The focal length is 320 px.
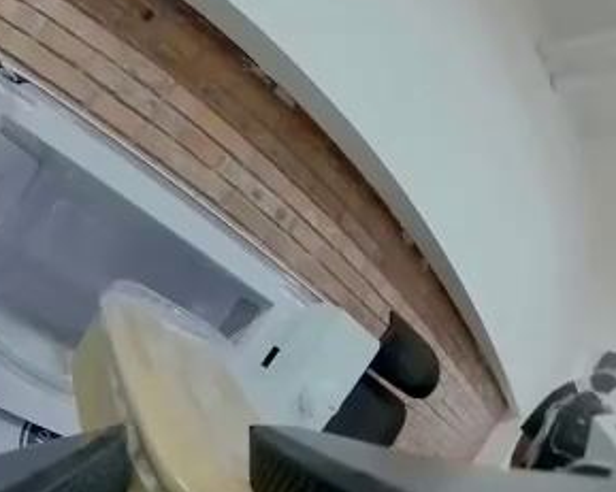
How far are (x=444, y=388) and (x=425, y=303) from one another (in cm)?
57.2

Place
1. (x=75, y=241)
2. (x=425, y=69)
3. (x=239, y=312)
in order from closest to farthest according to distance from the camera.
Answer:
1. (x=239, y=312)
2. (x=75, y=241)
3. (x=425, y=69)

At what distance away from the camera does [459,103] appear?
1.051m

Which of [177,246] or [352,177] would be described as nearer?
[177,246]

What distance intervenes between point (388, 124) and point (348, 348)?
0.684m

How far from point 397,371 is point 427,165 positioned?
58.9 cm

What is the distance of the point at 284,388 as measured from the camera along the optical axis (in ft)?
0.950

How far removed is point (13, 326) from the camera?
220mm

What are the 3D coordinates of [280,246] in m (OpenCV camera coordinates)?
(-0.070, 0.000, 0.851)

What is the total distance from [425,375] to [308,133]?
0.786m

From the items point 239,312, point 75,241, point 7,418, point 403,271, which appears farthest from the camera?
point 403,271

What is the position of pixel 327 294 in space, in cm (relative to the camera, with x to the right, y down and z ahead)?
(5.9, 14.2, 97.6)

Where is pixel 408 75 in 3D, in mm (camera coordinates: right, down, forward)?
(293, -454, 880)

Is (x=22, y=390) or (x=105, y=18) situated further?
(x=105, y=18)

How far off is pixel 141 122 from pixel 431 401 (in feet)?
5.397

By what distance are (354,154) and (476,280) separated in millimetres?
725

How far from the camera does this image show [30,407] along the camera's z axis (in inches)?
6.89

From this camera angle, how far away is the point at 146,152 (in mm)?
617

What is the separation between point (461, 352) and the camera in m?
1.583

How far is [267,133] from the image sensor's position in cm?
79.1

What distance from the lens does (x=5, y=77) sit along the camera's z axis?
14.1 centimetres

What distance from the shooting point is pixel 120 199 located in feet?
0.692
